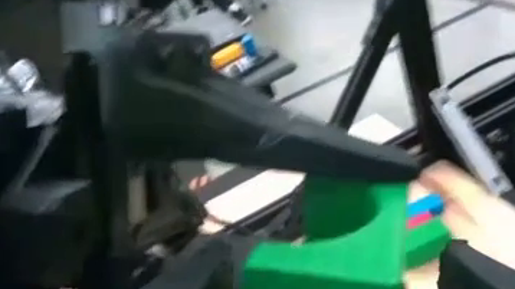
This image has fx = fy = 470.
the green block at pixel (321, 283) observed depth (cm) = 8.2
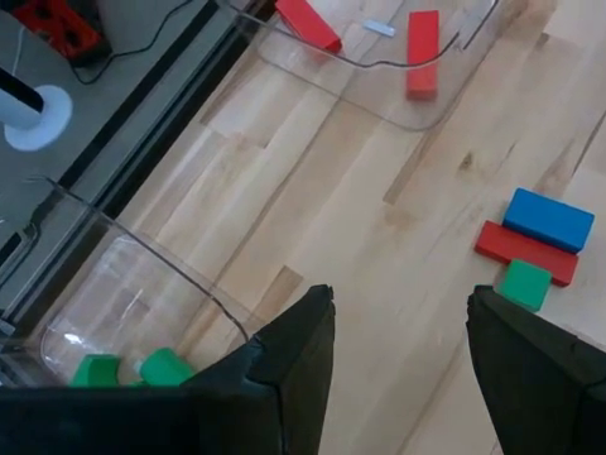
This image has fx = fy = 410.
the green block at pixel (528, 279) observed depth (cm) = 29.7
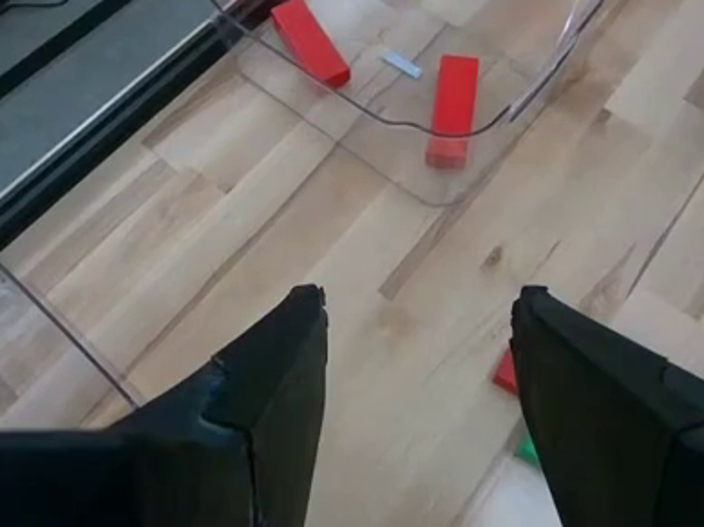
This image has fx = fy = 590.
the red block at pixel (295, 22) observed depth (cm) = 47.4
